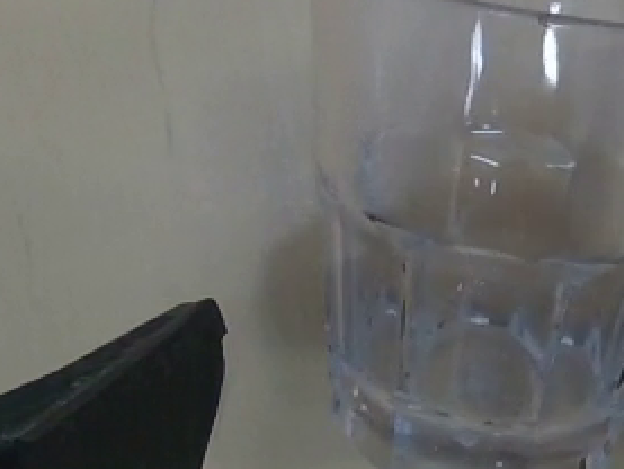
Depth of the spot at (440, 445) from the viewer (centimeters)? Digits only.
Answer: 12.5
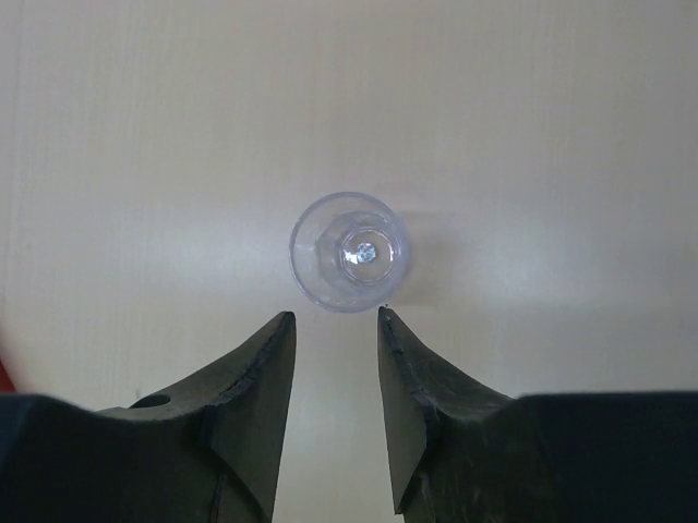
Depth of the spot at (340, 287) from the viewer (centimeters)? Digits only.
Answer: 30.0
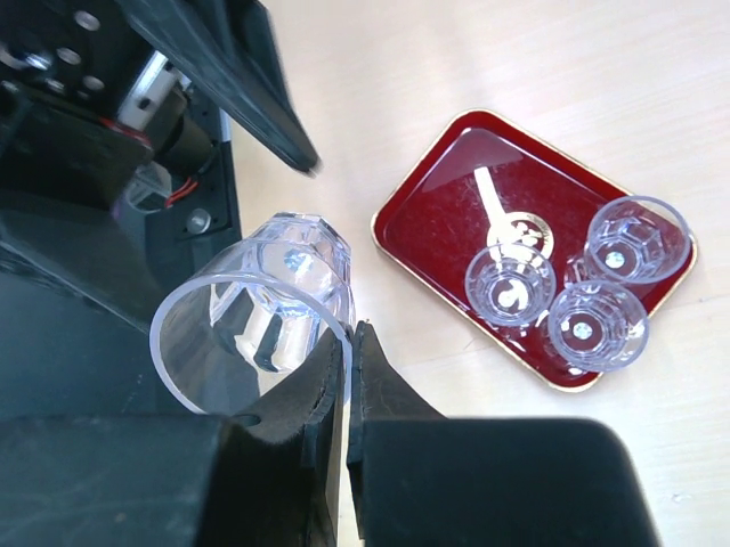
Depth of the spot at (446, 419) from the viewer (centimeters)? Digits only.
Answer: 3.4
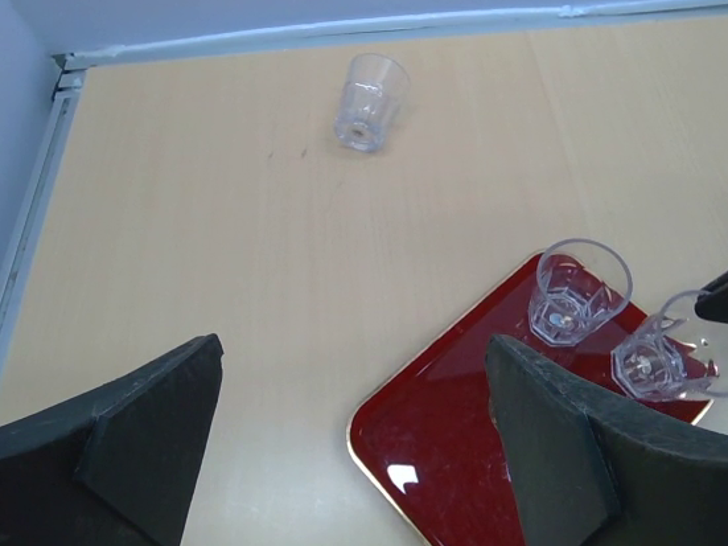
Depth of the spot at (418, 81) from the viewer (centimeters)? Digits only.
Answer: 55.0
